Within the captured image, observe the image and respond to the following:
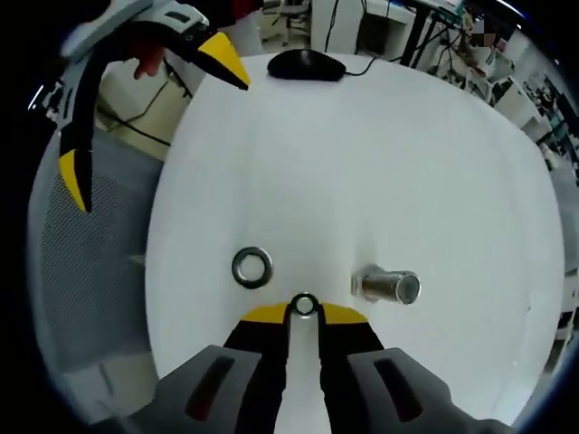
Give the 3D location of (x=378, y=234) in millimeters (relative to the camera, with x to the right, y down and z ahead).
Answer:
(73, 12, 157)

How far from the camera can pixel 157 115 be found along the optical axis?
3.795 feet

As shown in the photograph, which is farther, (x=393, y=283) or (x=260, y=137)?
(x=260, y=137)

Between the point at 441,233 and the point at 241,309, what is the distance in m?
0.205

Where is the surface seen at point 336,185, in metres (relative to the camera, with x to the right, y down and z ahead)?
(0.037, -0.032, 0.170)

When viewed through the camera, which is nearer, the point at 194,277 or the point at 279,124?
the point at 194,277

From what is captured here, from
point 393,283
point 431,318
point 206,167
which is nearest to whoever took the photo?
point 393,283

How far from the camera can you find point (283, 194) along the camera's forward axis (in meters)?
0.169

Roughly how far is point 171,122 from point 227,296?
1559 mm

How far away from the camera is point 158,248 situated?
0.161 m

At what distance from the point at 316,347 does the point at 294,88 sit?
0.291 metres

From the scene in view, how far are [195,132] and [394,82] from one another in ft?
0.993

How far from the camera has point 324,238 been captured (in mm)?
158

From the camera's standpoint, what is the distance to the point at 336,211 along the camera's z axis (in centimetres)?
16.4

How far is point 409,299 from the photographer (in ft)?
0.267

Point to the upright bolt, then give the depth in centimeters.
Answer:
(384, 286), 9.6 centimeters

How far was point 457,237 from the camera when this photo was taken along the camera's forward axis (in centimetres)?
15.3

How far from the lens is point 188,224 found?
16.6 cm
